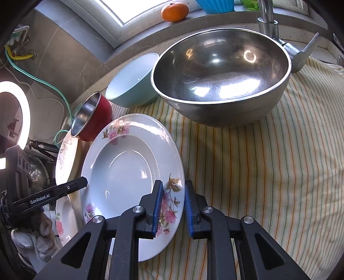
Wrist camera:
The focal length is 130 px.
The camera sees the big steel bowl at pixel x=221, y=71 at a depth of 13.9 centimeters.
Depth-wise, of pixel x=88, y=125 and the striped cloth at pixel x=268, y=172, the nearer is the striped cloth at pixel x=268, y=172.
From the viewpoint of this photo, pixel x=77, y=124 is 24.8 centimeters away.
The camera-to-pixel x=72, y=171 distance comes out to 23.1 centimeters.
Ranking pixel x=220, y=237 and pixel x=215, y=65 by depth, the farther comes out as pixel x=215, y=65.
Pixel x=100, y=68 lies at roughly 35.0 centimeters from the camera.
